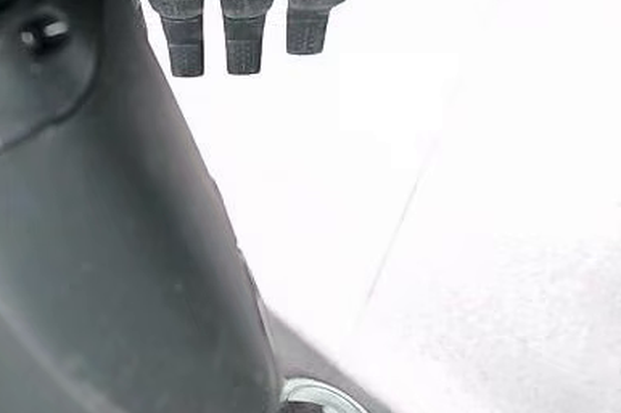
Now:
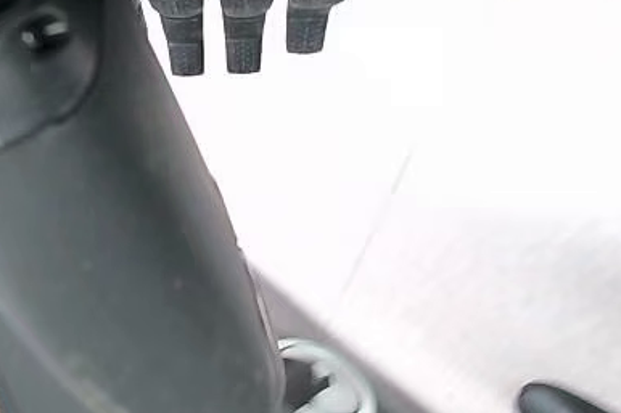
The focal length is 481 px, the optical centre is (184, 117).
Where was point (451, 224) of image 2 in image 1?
[463, 252]
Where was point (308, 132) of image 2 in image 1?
[307, 156]
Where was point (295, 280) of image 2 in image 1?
[301, 314]
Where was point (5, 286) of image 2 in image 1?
on the gripper
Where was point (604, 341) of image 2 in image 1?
out of view
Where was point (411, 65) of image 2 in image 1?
[410, 83]
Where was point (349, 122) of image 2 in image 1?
[350, 145]
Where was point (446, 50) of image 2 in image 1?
[447, 67]
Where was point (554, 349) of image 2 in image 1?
[583, 388]
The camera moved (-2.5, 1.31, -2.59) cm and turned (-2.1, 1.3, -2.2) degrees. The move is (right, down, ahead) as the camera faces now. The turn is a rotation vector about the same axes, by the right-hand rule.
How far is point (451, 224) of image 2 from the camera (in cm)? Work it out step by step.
In image 1: (463, 252)
Lens distortion: small
With the camera's turn undone = (463, 252) rotated by (2.1, -1.3, 2.2) degrees = (441, 242)
Shift in y = 242 - 224 = 18 px
Pixels from centre = 242 - 117 = 125 px
Depth = (focal length * move down - pixels from centre * move ahead) / shift = (481 * 1.31 - 125 * (-2.59)) / 18 = (630.11 - (-323.75)) / 18 = 953.86 / 18 = 53.0 cm
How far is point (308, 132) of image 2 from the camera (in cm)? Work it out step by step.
In image 1: (307, 156)
Lens distortion: small
With the camera's turn undone = (307, 156) rotated by (2.1, -1.3, 2.2) degrees = (294, 143)
Shift in x = 294 - 308 = -14 px
Pixels from centre = 294 - 184 = 110 px
Depth = (focal length * move right - pixels from centre * move ahead) / shift = (481 * (-2.5) - 110 * (-2.59)) / (-14) = (-1202.5 - (-284.9)) / (-14) = -917.6 / (-14) = 65.5 cm
